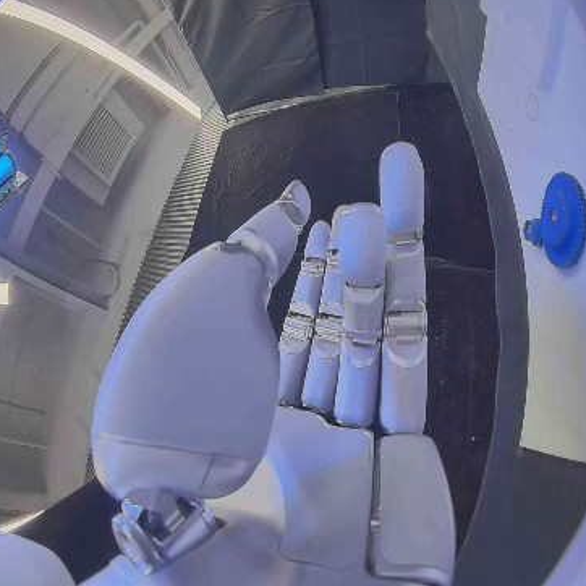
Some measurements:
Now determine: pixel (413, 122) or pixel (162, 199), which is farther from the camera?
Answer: pixel (162, 199)
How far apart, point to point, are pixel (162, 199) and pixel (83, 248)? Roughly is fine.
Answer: ~26 inches
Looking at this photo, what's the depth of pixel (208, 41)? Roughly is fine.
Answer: ~30 inches
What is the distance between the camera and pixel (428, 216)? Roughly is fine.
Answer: ~26 inches
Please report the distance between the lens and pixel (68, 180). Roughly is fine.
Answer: ~34 inches
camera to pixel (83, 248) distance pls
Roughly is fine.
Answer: ~41 inches
